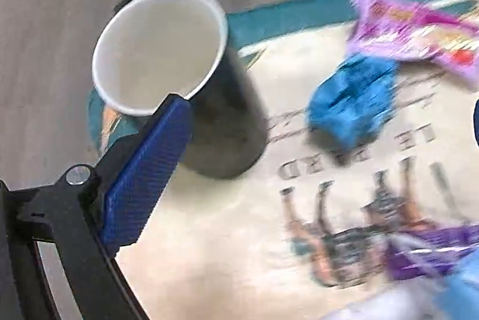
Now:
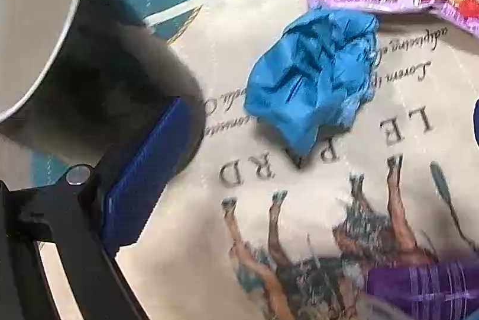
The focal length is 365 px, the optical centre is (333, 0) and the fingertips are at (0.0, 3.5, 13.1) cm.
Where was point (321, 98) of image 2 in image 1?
[363, 111]
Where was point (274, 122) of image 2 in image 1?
[329, 130]
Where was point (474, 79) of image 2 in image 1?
[463, 107]
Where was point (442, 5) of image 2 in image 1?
[441, 55]
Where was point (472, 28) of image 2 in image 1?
[462, 72]
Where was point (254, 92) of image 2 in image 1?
[315, 109]
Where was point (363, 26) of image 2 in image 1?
[388, 67]
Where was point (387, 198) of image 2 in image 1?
[401, 186]
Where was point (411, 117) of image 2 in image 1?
[419, 131]
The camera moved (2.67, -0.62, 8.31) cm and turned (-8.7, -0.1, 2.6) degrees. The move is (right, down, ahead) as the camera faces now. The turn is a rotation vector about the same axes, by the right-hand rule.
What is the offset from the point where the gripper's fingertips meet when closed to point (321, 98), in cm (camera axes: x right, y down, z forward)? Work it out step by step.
In image 1: (363, 111)
Lens distortion: small
Corrected for the turn = (363, 111) rotated by (8.7, 0.1, -2.6) degrees = (366, 51)
Parallax in y = 51 - 98 = -47 px
Pixels from centre = 51 - 0 = 51 px
Depth = (focal length * move down - pixels from centre * move ahead) / parallax = (365 * (-0.62) - 51 * 8.31) / (-47) = (-226.3 - 423.81) / (-47) = -650.11 / (-47) = 13.8 cm
Right of the camera = (x - centre x) * depth / focal length = (321 - 333) * 13.8 / 365 = -0.5 cm
Down from the camera = (y - centre y) * depth / focal length = (98 - 0) * 13.8 / 365 = 3.7 cm
Offset = (right, down, depth) - fingertips = (-0.5, 3.7, 13.8) - (0.0, 3.5, 13.1) = (-0.5, 0.2, 0.7) cm
Is that point where the fingertips would close? maybe
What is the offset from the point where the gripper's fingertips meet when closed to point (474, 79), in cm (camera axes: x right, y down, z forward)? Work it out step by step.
In image 1: (463, 107)
Lens distortion: too large to triangulate
Estimated depth: about 18.5 cm
Right of the camera: about 7.7 cm
Down from the camera: about 4.3 cm
Offset = (right, down, depth) - fingertips = (7.7, 4.3, 18.5) - (0.0, 3.5, 13.1) = (7.7, 0.8, 5.4) cm
Is that point where the fingertips would close? no
